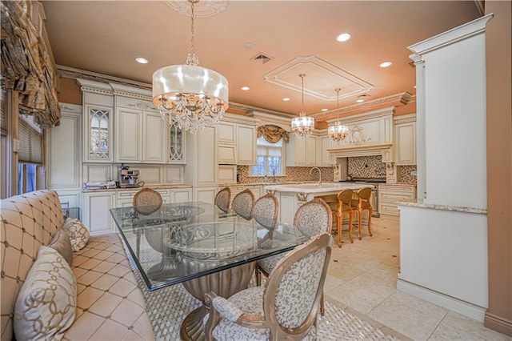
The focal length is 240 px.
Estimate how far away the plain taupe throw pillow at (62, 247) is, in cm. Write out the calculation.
Endpoints: (48, 244), (71, 265)
Real span ≈ 22.8 cm
Span in pixels = √((71 − 48)² + (265 − 244)²) = 31 px
Distance = focal length × real span / span in pixels = 240 × 22.8 / 31 = 176.5 cm
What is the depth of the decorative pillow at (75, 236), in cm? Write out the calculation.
Endpoints: (68, 217), (80, 250)
Real span ≈ 33.2 cm
Span in pixels = √((80 − 68)² + (250 − 217)²) = 35 px
Distance = focal length × real span / span in pixels = 240 × 33.2 / 35 = 227.7 cm
